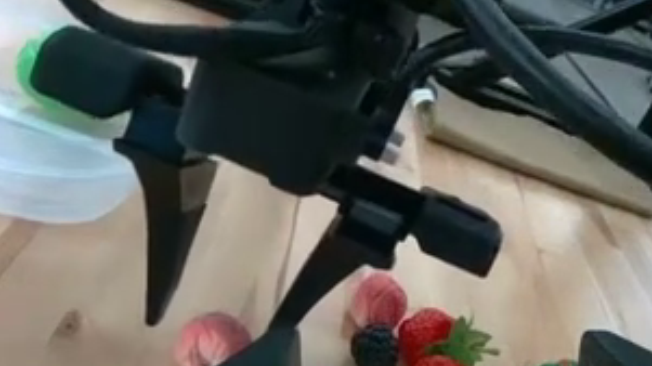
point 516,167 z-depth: 0.643 m.
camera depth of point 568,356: 0.394 m.
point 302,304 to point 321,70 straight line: 0.099 m.
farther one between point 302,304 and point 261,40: Point 302,304.
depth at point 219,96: 0.213 m.
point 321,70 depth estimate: 0.211 m.
